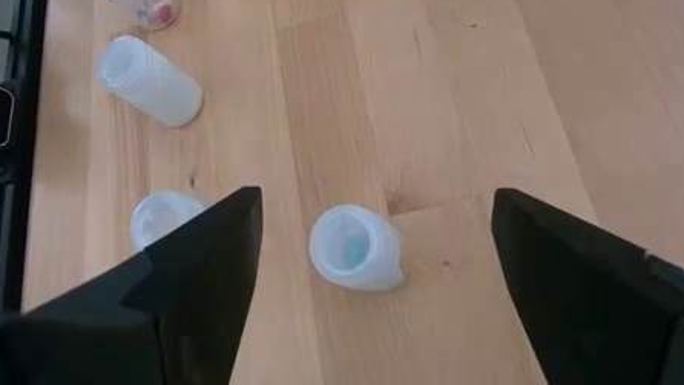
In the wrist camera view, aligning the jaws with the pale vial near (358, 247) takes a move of 0.002 m left and 0.062 m down.
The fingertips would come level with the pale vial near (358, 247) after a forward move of 0.073 m.
